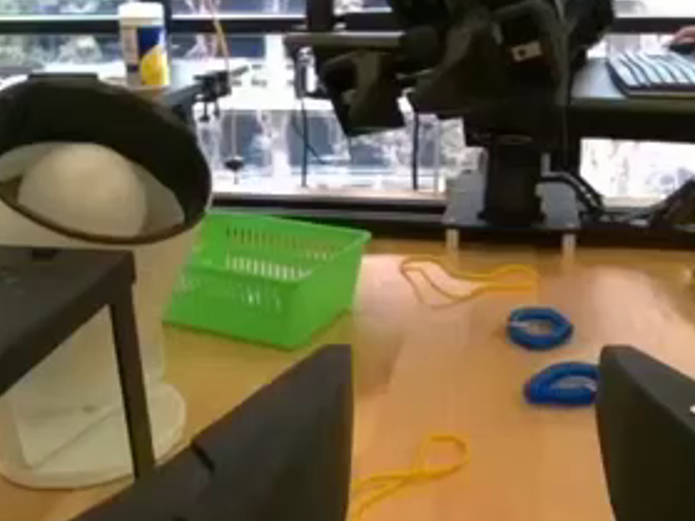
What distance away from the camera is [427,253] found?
2.420ft

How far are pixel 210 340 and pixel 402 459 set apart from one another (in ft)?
0.655

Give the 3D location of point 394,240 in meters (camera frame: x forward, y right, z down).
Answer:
(0.770, 0.046, -0.019)

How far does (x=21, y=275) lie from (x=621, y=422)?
22.6 centimetres

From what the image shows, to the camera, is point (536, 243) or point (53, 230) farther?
point (536, 243)

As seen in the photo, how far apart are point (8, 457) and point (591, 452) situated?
12.11 inches

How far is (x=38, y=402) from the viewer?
0.445m

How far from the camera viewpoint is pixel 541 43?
53.7 centimetres

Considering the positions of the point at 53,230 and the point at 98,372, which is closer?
the point at 53,230

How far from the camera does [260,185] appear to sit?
0.908 metres

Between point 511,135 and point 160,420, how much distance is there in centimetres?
41.0

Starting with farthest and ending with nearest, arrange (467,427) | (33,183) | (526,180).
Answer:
(526,180)
(467,427)
(33,183)

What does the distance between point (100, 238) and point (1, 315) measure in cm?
12.0

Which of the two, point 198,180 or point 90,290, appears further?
point 198,180

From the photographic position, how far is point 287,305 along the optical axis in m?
0.539

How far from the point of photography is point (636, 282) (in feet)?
2.160

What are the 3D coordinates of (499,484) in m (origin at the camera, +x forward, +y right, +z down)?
(0.408, 0.078, 0.114)

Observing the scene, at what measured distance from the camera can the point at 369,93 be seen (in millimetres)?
579

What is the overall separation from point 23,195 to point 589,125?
91.7cm

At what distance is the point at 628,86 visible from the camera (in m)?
1.151

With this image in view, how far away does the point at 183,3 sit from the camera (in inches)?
133.43

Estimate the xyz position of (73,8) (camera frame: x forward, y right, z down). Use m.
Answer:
(3.514, -1.174, -1.085)

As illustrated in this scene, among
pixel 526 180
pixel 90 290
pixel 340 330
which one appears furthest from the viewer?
pixel 526 180
